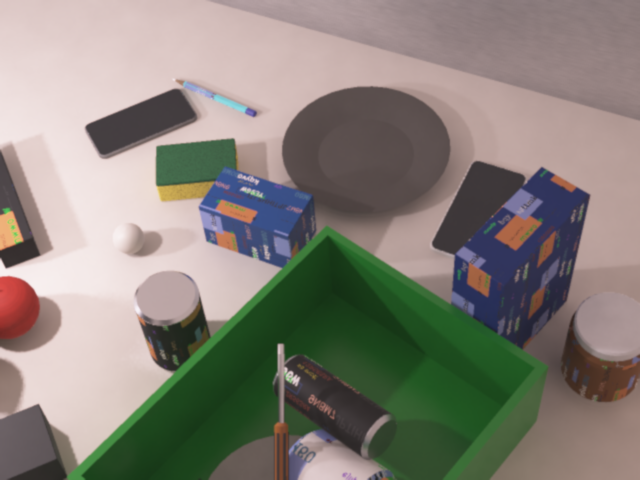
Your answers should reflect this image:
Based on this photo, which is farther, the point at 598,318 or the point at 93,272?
the point at 93,272

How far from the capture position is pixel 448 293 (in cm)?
133.4

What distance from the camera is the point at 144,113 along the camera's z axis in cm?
153.5

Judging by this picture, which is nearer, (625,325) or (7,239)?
(625,325)

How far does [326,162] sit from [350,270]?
0.803ft

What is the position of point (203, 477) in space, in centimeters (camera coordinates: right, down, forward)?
(-12.8, 26.1, 120.2)

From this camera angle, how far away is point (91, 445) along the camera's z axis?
1.236 meters

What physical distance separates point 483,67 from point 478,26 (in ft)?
0.240

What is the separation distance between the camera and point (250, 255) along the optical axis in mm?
1379

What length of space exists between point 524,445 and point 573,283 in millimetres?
230

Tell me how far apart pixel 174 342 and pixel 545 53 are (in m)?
0.639

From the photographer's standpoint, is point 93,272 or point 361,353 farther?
point 93,272

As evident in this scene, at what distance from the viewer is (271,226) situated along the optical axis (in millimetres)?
1318

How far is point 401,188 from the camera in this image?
1.426 m

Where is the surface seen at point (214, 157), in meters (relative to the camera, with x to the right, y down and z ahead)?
(-0.139, -0.109, 1.439)

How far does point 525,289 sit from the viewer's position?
115.6cm

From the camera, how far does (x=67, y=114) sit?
61.17 inches
